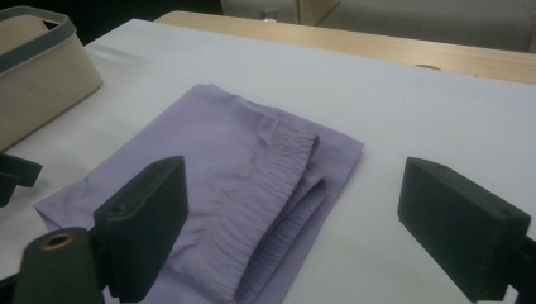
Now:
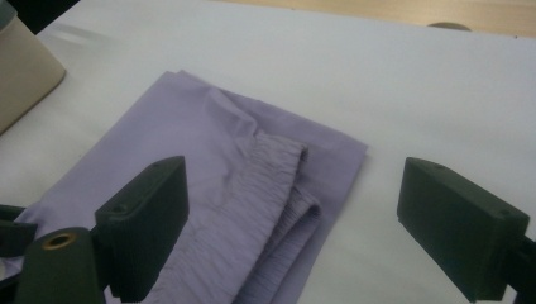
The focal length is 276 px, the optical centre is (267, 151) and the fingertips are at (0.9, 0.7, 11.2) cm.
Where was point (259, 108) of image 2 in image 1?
[277, 114]
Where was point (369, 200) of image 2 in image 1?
[365, 185]
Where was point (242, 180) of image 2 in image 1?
[265, 161]
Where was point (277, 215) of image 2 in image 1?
[296, 181]
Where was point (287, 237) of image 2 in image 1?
[302, 202]
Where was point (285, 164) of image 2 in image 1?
[302, 146]
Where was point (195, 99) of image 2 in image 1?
[222, 105]
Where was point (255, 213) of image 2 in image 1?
[278, 180]
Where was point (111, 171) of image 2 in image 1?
[147, 158]
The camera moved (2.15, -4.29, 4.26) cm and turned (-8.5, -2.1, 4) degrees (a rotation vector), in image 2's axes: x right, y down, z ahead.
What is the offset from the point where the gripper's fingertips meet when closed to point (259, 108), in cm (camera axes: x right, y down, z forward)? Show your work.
In image 1: (277, 114)
Lens distortion: small
Corrected for the turn = (277, 114) rotated by (8.5, 2.1, -4) degrees = (283, 70)
Shift in y = 70 - 108 = -38 px
Pixels from centre = 70 - 151 = -81 px
Depth = (focal length * move down - pixels from centre * move ahead) / shift = (276 * (-4.29) - (-81) * 4.26) / (-38) = (-1184.04 - (-345.06)) / (-38) = -838.98 / (-38) = 22.1 cm
Right of the camera = (x - centre x) * depth / focal length = (259 - 267) * 22.1 / 276 = -0.6 cm
Down from the camera = (y - centre y) * depth / focal length = (108 - 151) * 22.1 / 276 = -3.4 cm
Offset = (right, down, depth) - fingertips = (-0.6, -3.4, 22.1) - (0.9, 0.7, 11.2) = (-1.5, -4.1, 10.9) cm
If I closed now, would that point be between the fingertips? no
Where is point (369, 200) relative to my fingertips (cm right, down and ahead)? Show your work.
In image 1: (365, 185)
Lens distortion: small
Corrected for the turn = (365, 185) rotated by (8.5, 2.1, -4) degrees = (377, 137)
Shift in y = 137 - 200 = -63 px
Pixels from centre = 137 - 151 = -14 px
Depth = (focal length * move down - pixels from centre * move ahead) / shift = (276 * (-4.29) - (-14) * 4.26) / (-63) = (-1184.04 - (-59.64)) / (-63) = -1124.4 / (-63) = 17.8 cm
Right of the camera = (x - centre x) * depth / focal length = (369 - 267) * 17.8 / 276 = 6.6 cm
Down from the camera = (y - centre y) * depth / focal length = (200 - 151) * 17.8 / 276 = 3.2 cm
Offset = (right, down, depth) - fingertips = (6.6, 3.2, 17.8) - (0.9, 0.7, 11.2) = (5.7, 2.5, 6.6) cm
If I closed now, would that point be between the fingertips? no
